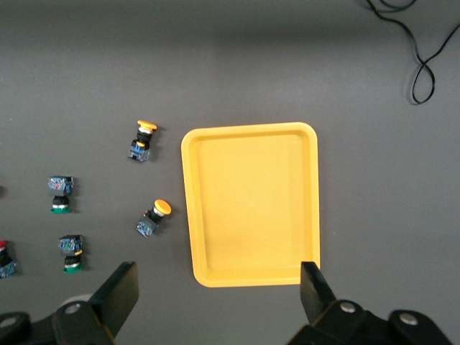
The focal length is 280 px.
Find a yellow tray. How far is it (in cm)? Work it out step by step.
Position in the image: (249, 204)
Edges: (248, 125), (256, 285)
Span in the image = √((256 - 248)² + (285 - 125)²) = 160 px
Physical span ≈ 33.3 cm
Distance = focal length · physical span / span in the image = 280 · 33.3 / 160 = 58.3 cm
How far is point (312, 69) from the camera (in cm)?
54.2
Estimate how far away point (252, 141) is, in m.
0.57
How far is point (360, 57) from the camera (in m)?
0.53
